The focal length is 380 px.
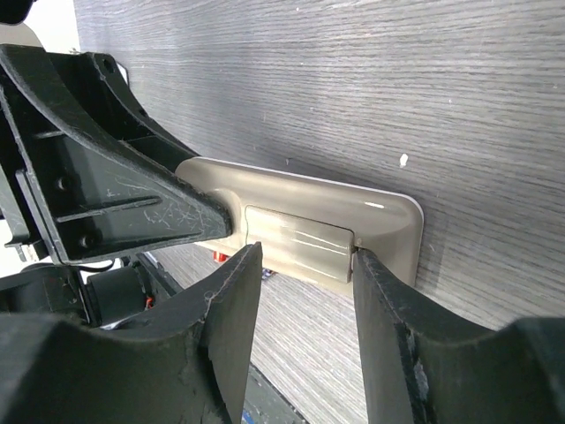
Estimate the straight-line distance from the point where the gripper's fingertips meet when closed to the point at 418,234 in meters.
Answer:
0.045

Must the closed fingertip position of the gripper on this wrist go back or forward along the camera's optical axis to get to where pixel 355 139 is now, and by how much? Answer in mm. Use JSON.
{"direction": "forward", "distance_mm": 24}

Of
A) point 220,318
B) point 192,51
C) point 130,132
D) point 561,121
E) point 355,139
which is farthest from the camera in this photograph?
point 192,51

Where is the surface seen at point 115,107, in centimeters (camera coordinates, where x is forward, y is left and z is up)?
(21.8, 9.2, 5.8)

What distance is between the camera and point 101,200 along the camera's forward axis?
0.193 meters

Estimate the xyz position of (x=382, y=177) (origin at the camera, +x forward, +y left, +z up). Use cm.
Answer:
(16.5, -4.4, 1.5)

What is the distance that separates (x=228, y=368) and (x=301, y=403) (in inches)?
7.58

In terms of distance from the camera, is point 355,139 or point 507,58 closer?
point 507,58

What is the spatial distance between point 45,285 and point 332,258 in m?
0.368

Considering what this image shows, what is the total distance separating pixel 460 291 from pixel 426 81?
81mm

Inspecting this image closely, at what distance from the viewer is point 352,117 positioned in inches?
6.79

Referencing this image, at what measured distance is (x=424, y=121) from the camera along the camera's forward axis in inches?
5.63

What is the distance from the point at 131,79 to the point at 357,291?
377mm

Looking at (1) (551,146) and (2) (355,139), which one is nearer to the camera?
(1) (551,146)

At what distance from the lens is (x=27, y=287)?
403 mm

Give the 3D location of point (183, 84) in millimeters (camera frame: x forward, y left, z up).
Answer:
(314, 79, 103)

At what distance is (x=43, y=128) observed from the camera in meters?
0.180

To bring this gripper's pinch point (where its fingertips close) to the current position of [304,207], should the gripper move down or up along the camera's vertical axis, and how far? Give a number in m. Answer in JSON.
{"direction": "up", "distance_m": 0.019}

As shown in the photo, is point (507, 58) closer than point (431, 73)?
Yes

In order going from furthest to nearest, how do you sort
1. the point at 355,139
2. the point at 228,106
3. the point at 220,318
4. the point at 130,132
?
1. the point at 228,106
2. the point at 130,132
3. the point at 355,139
4. the point at 220,318

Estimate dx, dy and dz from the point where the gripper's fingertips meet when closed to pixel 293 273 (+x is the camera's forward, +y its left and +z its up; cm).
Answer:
(2.6, 0.4, -1.1)

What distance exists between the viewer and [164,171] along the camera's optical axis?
186 millimetres

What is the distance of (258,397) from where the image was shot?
1.023 feet

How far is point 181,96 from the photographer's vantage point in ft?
1.053

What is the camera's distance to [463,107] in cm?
12.9

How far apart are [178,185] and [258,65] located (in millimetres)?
91

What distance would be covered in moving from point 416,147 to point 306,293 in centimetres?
11.7
